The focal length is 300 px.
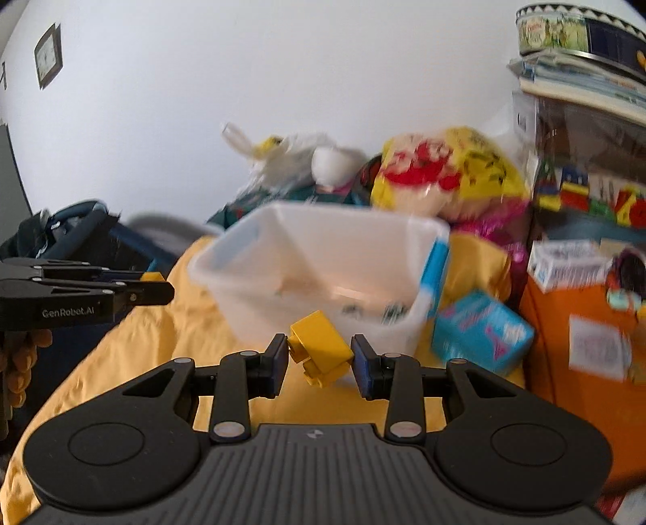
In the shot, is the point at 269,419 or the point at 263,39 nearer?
the point at 269,419

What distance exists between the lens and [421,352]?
0.358 m

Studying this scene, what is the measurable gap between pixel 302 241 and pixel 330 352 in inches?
13.39

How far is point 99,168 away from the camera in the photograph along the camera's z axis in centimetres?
97.5

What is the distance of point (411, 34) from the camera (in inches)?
18.09

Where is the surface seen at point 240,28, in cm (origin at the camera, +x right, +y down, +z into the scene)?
(-19.8, -59.7, 54.4)

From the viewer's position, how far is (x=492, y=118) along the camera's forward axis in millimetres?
505

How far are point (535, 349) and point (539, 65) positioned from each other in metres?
0.357

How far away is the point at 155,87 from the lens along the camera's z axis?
0.698m

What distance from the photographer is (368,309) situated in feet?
1.410

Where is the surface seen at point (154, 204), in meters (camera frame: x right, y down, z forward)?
(-0.626, -0.247, 0.990)

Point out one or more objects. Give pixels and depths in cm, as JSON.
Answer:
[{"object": "orange box", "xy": [565, 384], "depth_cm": 20.1}, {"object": "blue carton", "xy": [483, 331], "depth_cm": 29.5}]

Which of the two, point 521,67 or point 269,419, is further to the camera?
point 521,67

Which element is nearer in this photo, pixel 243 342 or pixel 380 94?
pixel 243 342

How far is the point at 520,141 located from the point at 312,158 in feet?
1.371

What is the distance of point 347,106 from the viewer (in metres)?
0.605

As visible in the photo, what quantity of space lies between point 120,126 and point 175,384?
1153mm

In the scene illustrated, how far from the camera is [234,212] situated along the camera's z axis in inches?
24.77
